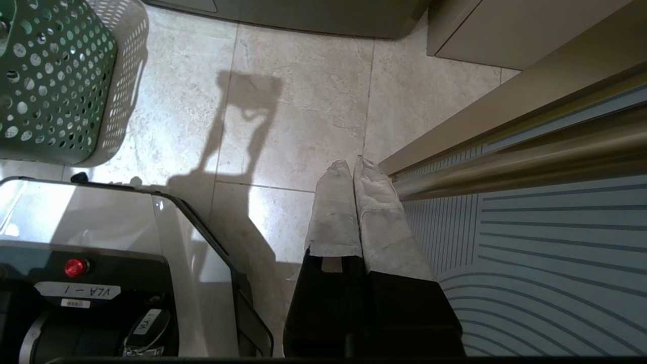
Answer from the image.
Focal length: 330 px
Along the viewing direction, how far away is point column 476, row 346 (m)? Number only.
0.311
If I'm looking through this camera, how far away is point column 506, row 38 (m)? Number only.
0.689
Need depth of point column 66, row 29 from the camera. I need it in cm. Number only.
56.0
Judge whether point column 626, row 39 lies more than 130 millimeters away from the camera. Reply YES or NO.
YES
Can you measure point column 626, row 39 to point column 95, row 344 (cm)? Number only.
70.5
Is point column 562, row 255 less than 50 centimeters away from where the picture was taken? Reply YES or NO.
YES
